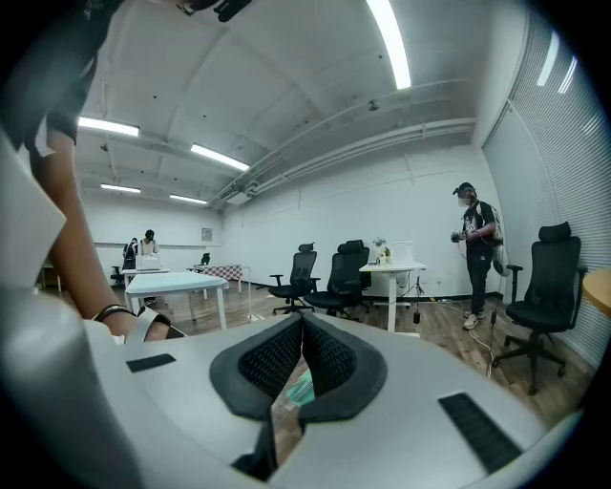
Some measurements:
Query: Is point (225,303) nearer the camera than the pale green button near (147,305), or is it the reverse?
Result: not found
Query: Point to a white table.
Result: (171,283)
